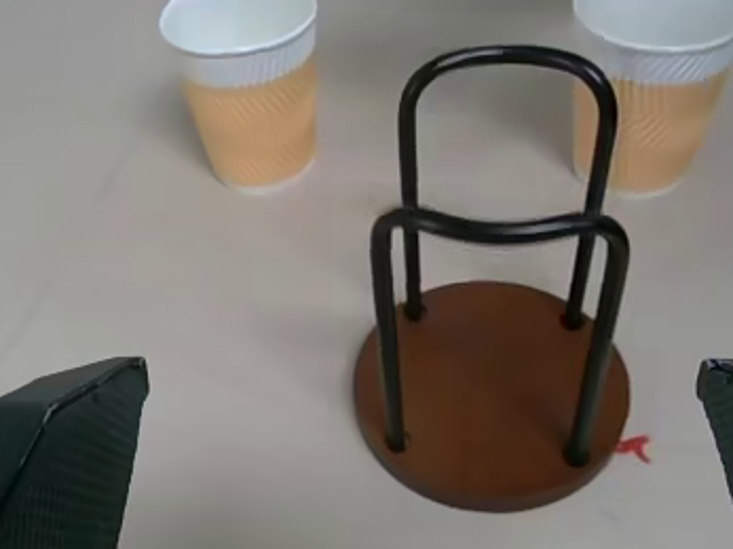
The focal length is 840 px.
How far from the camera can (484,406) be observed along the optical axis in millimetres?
320

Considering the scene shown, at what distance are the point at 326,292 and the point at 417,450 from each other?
0.099 meters

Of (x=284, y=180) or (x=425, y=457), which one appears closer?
(x=425, y=457)

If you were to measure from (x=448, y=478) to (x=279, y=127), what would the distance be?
0.198 m

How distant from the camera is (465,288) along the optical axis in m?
0.365

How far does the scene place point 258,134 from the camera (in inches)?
16.18

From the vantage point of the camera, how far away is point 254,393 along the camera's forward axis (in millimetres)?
342

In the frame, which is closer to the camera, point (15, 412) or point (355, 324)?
point (15, 412)

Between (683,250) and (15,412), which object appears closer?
(15,412)

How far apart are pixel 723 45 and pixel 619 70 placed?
0.041 metres

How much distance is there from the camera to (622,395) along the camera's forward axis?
1.058ft

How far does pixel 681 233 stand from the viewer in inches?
15.50

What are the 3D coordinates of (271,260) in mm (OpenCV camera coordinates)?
(-45, -6, 399)

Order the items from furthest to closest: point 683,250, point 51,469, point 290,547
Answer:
point 683,250, point 290,547, point 51,469

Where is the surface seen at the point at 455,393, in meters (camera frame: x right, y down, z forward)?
(0.034, 0.047, 0.325)

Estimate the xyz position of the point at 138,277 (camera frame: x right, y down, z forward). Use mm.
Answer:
(-109, 2, 398)

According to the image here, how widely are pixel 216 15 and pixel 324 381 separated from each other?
196 mm

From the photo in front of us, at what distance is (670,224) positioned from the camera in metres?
0.397

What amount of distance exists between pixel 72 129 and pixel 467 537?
33.3cm

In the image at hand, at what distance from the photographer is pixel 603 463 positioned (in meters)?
0.304

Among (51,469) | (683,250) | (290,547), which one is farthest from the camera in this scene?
(683,250)

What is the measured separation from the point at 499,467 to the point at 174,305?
16.9 centimetres

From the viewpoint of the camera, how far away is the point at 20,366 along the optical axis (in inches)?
14.35
